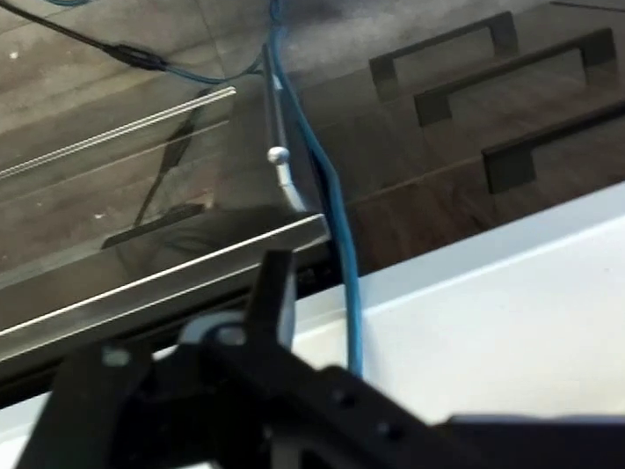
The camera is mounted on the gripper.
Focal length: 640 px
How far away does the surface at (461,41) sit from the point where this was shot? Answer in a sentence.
The camera is 101.7 cm from the surface at (461,41).

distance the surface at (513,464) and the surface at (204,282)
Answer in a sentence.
It comes to 34.3 cm.

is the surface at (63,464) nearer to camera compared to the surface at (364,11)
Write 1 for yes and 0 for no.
1

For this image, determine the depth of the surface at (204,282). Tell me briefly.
Close to 41.7 cm.

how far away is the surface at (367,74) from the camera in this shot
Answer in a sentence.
It's about 109.1 cm away.

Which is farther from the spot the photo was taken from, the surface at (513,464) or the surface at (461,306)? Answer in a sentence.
I'd go with the surface at (461,306).

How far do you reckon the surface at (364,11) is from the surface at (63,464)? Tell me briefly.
Looks like 115.1 cm.

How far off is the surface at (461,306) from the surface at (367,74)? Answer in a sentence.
The distance is about 79.4 cm.

